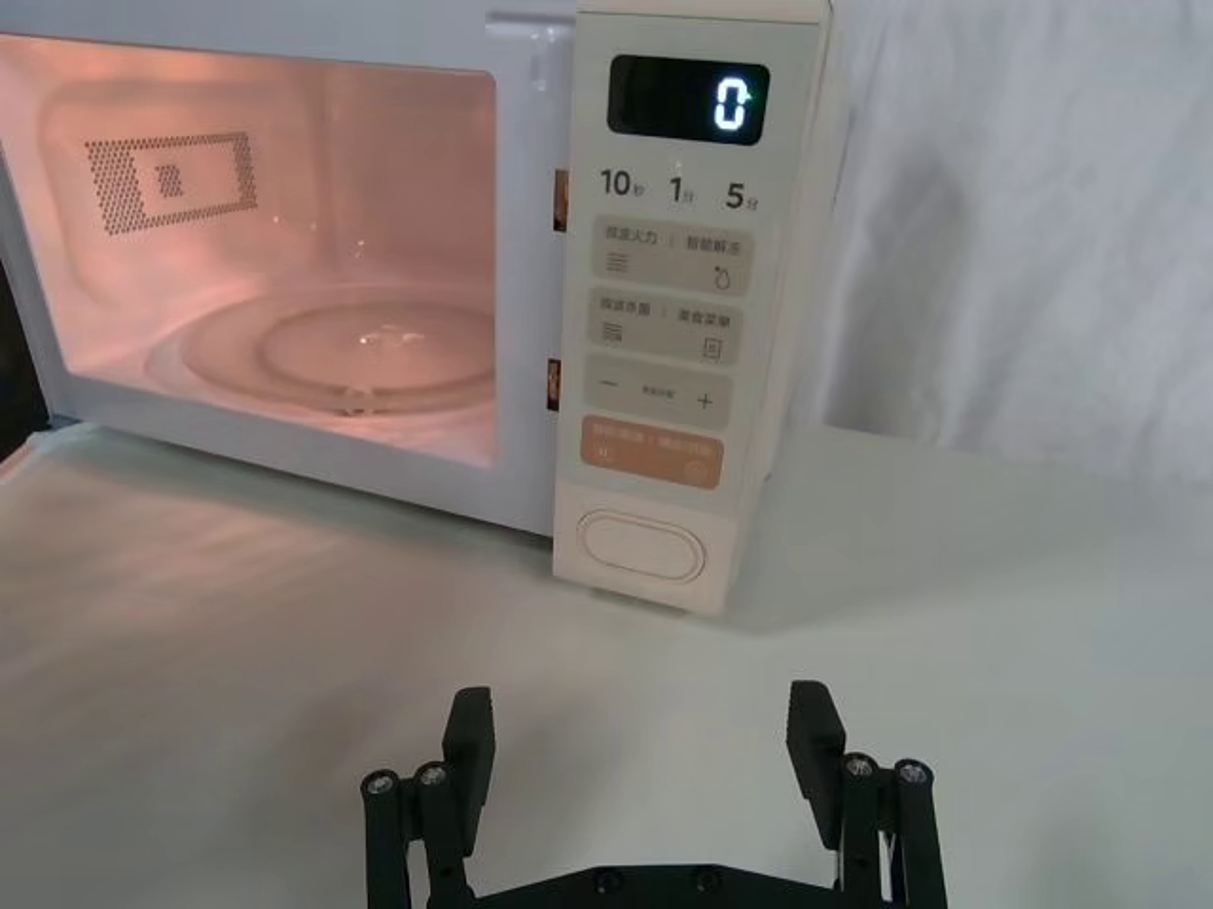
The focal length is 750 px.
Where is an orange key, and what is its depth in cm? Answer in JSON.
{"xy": [652, 457], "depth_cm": 30.2}
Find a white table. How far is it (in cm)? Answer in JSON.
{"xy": [285, 623], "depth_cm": 32.5}
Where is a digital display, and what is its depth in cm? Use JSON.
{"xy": [688, 97], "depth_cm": 24.0}
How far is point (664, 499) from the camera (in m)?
0.309
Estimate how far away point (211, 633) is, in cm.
31.6
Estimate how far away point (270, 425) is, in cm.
39.5
